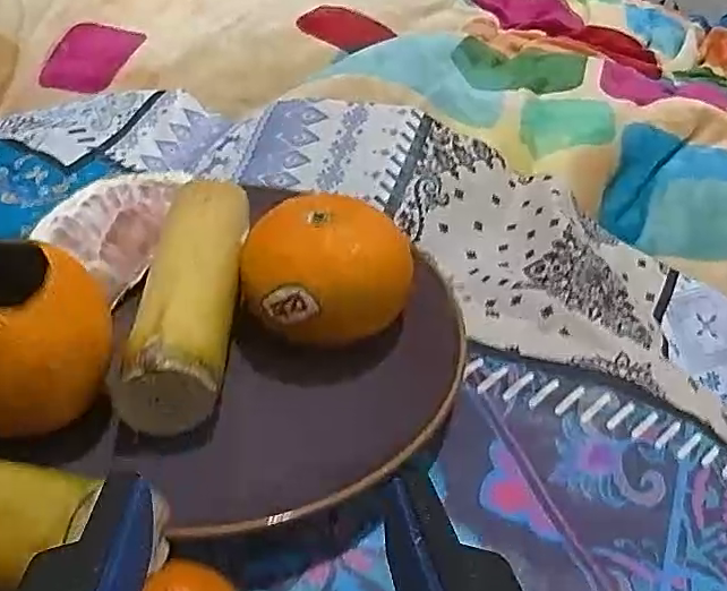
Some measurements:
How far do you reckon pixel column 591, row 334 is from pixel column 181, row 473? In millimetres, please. 173 millimetres
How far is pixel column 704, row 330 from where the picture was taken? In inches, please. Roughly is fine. 16 inches
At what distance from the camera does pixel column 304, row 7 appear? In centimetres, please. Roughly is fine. 62 centimetres
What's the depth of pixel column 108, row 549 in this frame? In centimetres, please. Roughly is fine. 9 centimetres
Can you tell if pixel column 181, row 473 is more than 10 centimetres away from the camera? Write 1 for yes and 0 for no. 1
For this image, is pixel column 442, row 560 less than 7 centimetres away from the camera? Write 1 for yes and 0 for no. 0
